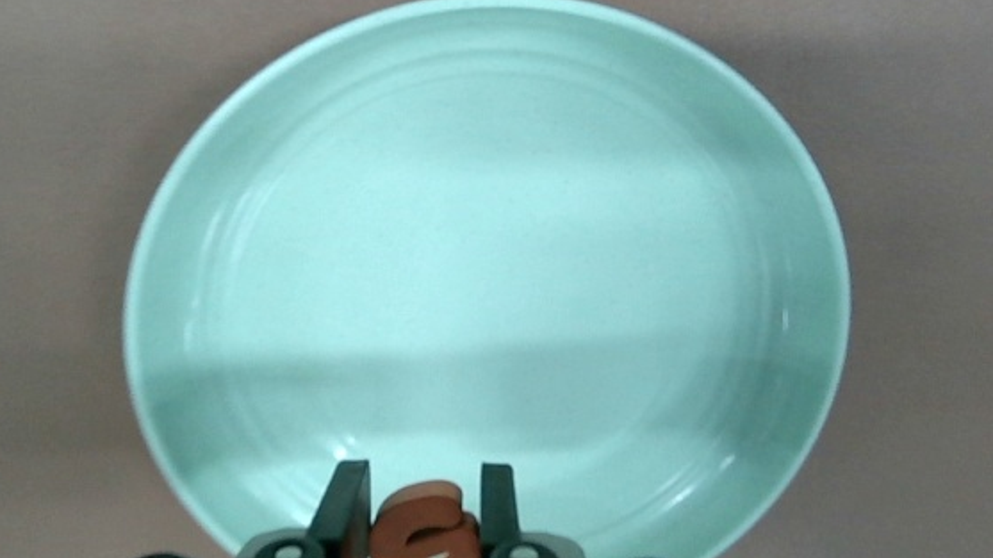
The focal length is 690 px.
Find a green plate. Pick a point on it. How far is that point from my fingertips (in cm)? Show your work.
Where the fingertips would meet: pixel (427, 505), depth ~ 16.4 cm
Green plate: pixel (487, 307), depth ~ 20.7 cm
Forward = object depth - fingertip depth = 20.7 - 16.4 = 4.3 cm
Right of the fingertips ~ 1.5 cm
Down from the fingertips ~ -4.4 cm
Total distance = sqrt(forward**2 + right**2 + down**2) = sqrt(4.3**2 + 1.5**2 + (-4.4)**2) = 6.3 cm
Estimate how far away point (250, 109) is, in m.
0.165
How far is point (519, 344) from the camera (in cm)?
21.2
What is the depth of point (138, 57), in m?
0.181
